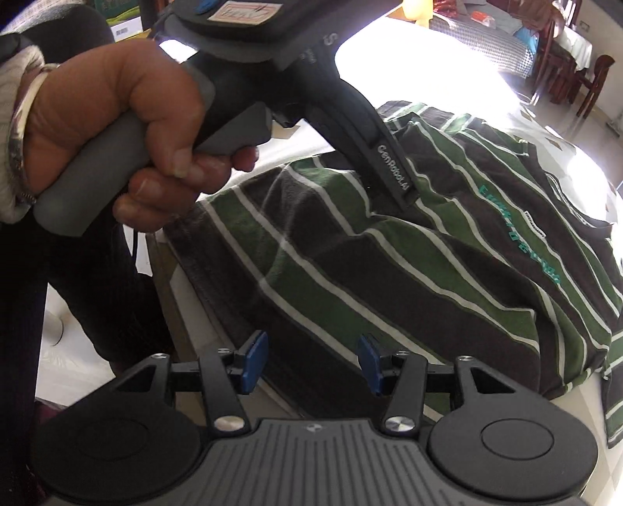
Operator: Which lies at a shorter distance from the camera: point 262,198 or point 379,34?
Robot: Point 262,198.
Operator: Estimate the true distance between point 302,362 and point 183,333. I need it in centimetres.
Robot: 9.0 cm.
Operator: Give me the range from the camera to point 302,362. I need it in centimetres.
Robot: 17.6 cm.
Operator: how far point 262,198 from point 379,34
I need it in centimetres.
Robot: 59.5 cm.
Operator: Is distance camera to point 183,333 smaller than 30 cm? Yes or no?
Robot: Yes.
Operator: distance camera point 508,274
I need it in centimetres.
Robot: 19.7 cm.
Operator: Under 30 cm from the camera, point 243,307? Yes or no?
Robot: Yes.
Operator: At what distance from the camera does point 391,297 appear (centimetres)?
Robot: 19.6 cm.
